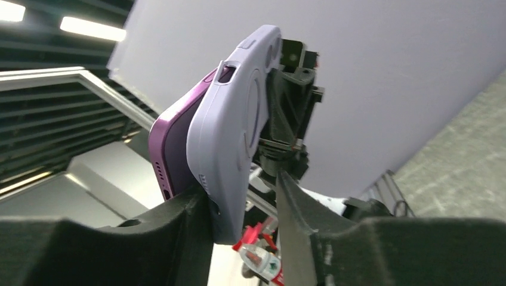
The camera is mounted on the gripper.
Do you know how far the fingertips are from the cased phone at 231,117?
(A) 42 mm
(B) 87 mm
(A) 42 mm
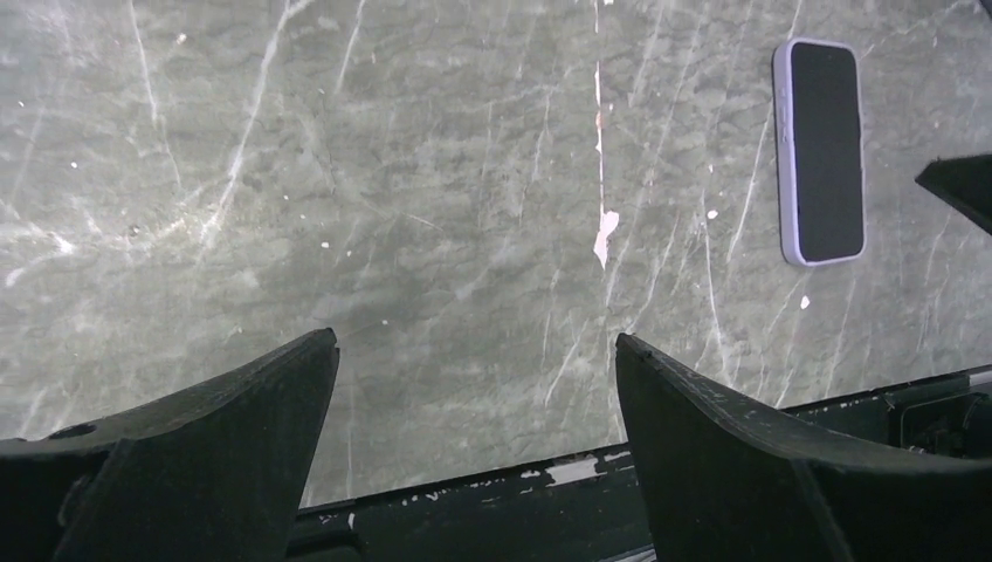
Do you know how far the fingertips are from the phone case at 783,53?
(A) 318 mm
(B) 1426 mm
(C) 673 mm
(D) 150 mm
(A) 318 mm
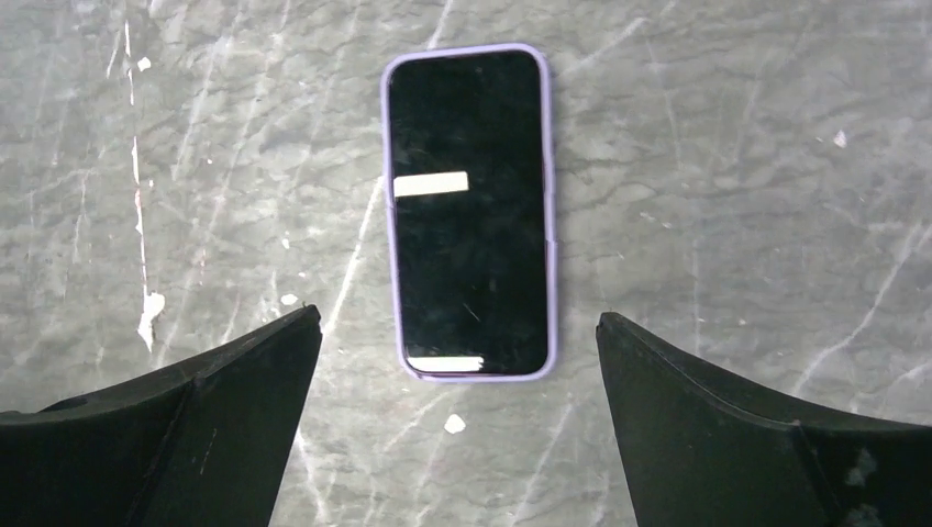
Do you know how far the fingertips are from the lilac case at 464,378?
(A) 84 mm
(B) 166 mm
(A) 84 mm
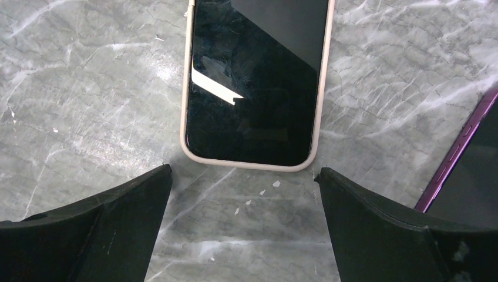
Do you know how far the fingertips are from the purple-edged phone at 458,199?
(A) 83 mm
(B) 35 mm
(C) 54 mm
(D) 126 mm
(D) 126 mm
